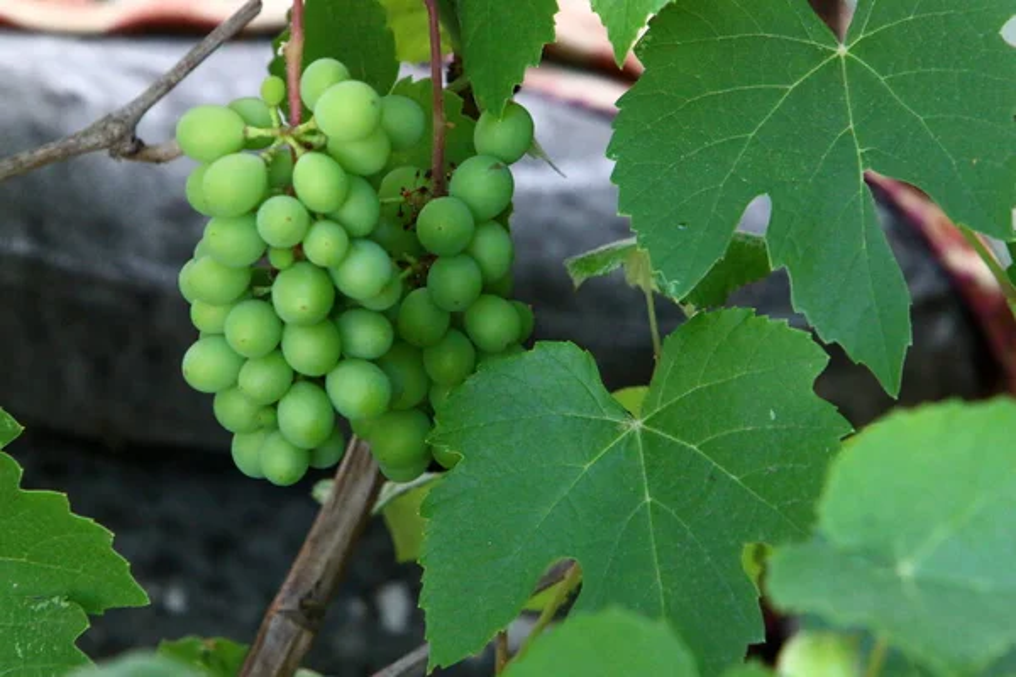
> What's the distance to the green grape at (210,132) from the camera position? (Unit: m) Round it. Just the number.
0.53
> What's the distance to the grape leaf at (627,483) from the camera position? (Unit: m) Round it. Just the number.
0.55
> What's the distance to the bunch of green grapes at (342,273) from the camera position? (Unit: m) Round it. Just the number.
0.53
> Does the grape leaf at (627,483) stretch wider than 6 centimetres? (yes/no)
yes
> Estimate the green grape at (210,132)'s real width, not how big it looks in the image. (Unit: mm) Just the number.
15
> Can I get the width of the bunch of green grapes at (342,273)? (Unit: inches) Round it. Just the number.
3
